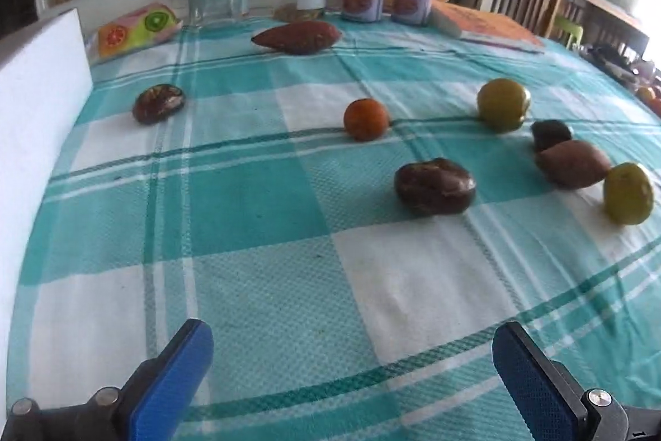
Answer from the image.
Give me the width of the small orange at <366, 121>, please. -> 3.2 cm
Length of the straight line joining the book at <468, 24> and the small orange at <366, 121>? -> 39.1 cm
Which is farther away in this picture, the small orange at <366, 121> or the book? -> the book
